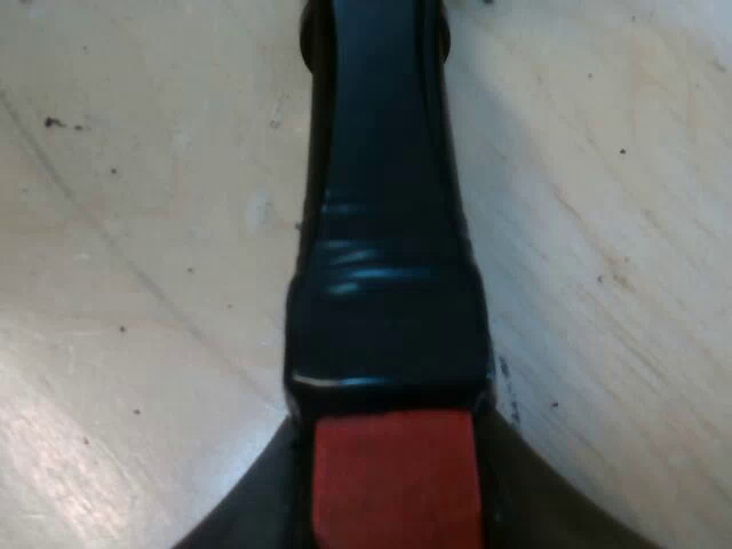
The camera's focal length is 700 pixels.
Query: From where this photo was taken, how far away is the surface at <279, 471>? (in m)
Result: About 0.083 m
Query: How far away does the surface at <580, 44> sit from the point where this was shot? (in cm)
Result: About 17.0 cm
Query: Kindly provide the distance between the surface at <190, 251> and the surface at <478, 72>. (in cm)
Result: About 7.9 cm
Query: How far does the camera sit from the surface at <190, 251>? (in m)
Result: About 0.152 m
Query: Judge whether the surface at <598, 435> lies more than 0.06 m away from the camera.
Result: Yes
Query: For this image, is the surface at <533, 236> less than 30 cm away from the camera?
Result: Yes
